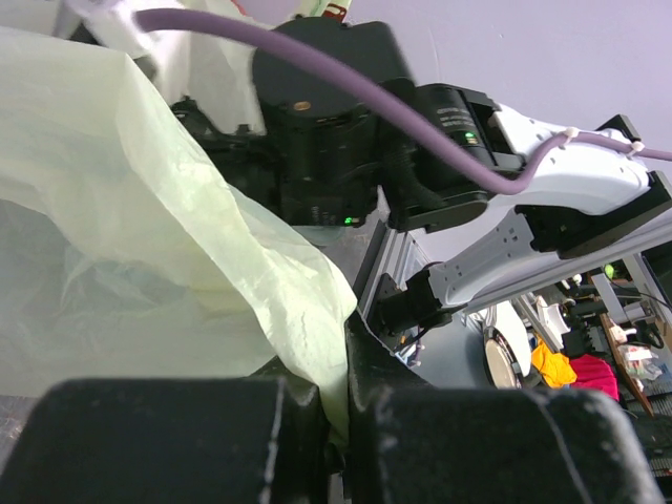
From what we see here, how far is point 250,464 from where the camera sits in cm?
3.0

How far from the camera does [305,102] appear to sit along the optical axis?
167mm

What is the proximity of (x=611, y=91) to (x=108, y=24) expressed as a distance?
74.8 centimetres

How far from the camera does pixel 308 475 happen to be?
6.0 centimetres

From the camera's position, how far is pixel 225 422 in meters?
0.032

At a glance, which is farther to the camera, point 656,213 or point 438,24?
point 438,24

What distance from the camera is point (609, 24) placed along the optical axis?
61.1 cm

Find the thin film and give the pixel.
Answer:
(315, 348)

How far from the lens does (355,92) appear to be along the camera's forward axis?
0.159m

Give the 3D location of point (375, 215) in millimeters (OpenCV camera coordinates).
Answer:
(72, -82, 887)

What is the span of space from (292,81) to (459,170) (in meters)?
0.099

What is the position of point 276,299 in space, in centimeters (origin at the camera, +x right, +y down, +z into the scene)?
(-1.5, 1.0, 9.4)

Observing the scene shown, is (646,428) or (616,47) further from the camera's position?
(646,428)

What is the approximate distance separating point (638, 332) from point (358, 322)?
3.589m

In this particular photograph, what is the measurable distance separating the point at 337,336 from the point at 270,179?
149 mm

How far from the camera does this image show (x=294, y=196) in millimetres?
229

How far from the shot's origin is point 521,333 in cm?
121.4

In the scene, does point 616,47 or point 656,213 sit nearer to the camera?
point 656,213
